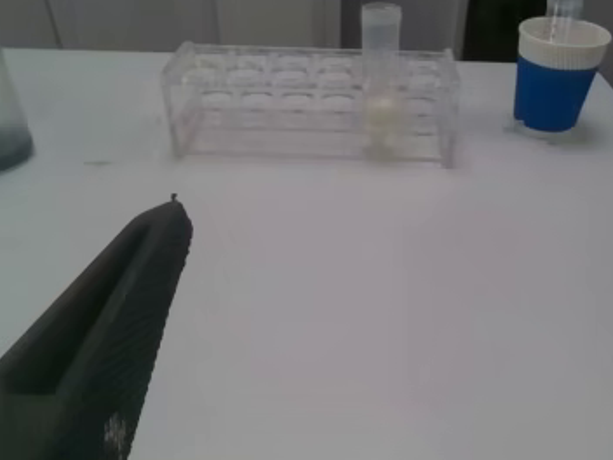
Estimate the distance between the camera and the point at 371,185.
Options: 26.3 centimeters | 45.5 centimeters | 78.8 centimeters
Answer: 45.5 centimeters
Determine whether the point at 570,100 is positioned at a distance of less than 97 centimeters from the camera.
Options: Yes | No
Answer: Yes
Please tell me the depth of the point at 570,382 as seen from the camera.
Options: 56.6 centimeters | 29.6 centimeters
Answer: 29.6 centimeters
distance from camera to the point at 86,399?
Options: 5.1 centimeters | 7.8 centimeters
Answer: 7.8 centimeters
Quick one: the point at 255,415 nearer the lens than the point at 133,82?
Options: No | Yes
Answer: Yes
